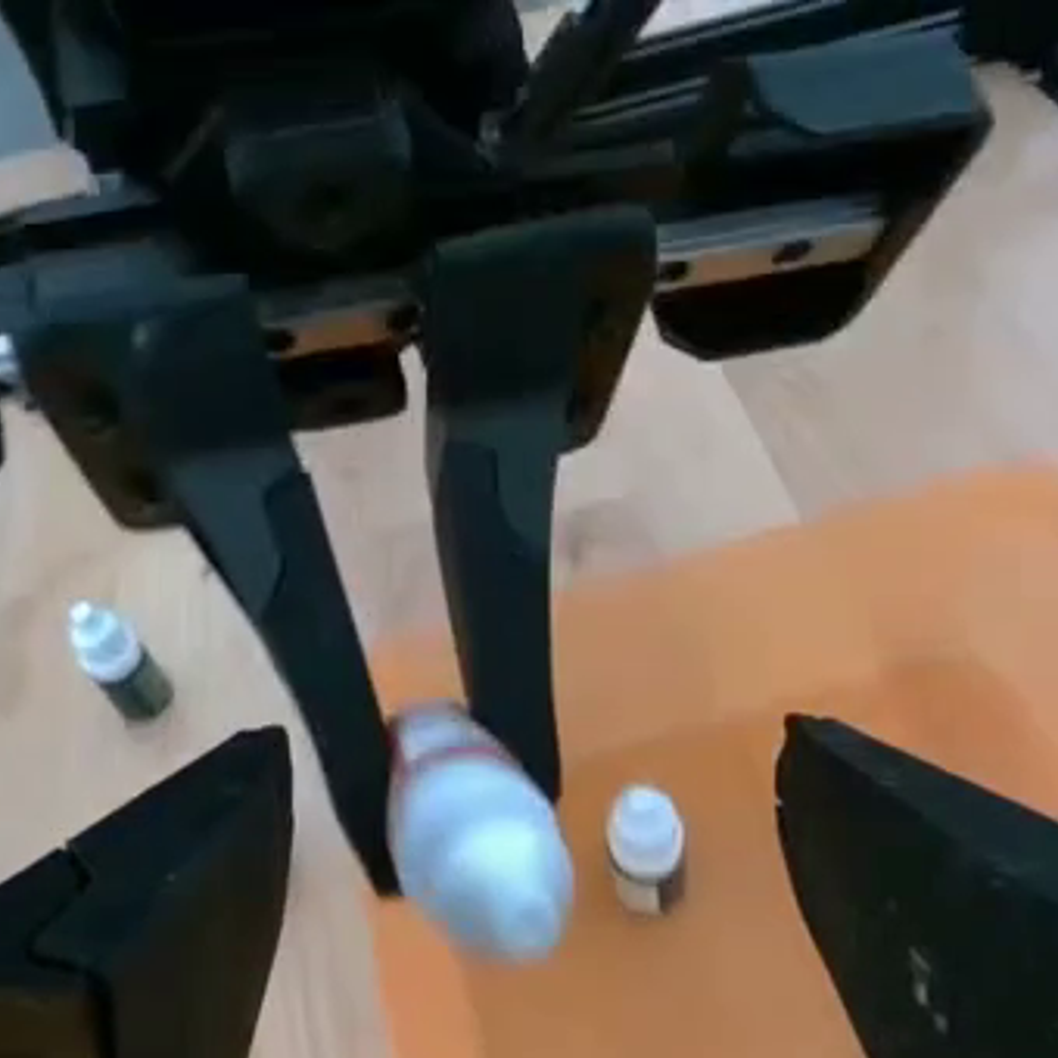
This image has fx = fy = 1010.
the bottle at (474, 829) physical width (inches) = 0.7
